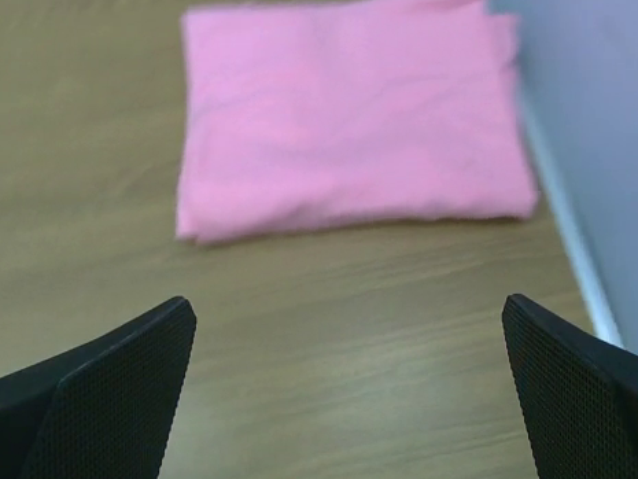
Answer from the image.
> In this picture, how far from the camera is the pink cloth? Use centimeters. Roughly is fine. Answer in a sentence.
The depth at the pink cloth is 40 centimetres.
> What's the minimum gripper opening that fits around the pink cloth? Use centimeters. Roughly is fine. Answer in a sentence.
The true width of the pink cloth is 24 centimetres.
